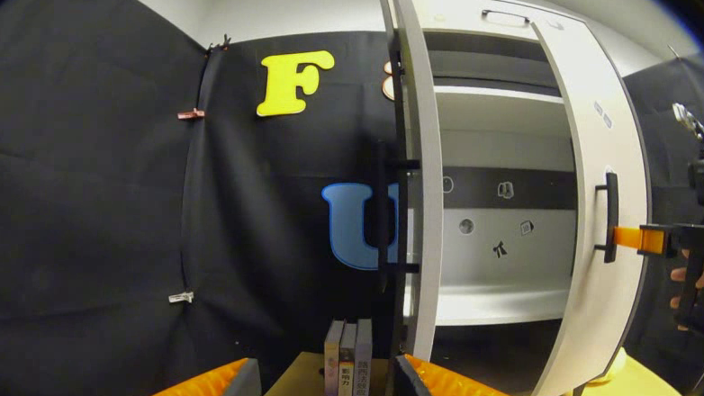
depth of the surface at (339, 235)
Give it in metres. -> About 0.937 m
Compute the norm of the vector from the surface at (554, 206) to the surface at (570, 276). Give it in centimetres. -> About 24.1 cm
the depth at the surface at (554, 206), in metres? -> About 0.665 m
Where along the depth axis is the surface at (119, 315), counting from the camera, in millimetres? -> About 515 mm
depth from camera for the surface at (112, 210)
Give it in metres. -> About 0.555 m
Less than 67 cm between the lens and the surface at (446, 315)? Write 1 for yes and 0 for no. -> 1
